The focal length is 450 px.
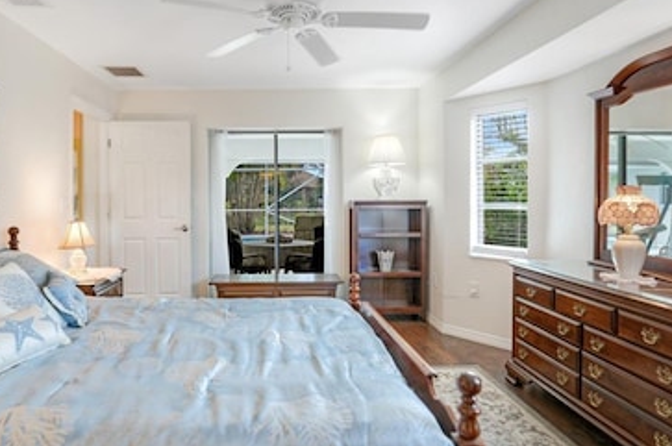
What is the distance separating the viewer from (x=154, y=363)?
1.79 metres

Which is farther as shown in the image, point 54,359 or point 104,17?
point 104,17

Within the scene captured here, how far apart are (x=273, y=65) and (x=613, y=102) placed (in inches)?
105

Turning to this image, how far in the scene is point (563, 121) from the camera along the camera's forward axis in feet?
12.8

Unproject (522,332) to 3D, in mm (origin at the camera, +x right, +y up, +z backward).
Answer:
(1241, -745, -3392)

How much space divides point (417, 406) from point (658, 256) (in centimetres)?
214

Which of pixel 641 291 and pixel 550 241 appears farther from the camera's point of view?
pixel 550 241

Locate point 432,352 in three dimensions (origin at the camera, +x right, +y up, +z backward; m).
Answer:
(0.79, -1.14, -4.23)

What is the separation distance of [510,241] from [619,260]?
1739 millimetres

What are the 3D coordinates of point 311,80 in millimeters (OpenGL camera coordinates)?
(-303, 1532, -4814)

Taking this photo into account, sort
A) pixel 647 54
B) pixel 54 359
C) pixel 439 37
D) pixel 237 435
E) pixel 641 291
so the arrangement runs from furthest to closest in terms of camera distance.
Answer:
pixel 439 37 → pixel 647 54 → pixel 641 291 → pixel 54 359 → pixel 237 435

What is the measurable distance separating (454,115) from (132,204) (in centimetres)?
350

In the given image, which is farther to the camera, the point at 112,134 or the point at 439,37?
the point at 112,134

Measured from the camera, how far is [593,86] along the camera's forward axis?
3.56m

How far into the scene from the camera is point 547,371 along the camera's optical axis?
123 inches

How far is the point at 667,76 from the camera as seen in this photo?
2853 millimetres

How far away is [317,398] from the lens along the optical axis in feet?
5.06

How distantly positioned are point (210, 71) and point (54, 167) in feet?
5.62

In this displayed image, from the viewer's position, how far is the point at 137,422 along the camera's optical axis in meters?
1.32

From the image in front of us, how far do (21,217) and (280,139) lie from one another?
9.84ft

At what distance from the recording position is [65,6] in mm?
2655

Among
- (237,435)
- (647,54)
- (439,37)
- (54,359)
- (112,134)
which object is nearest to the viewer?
(237,435)

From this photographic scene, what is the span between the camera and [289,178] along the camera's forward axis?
538 centimetres
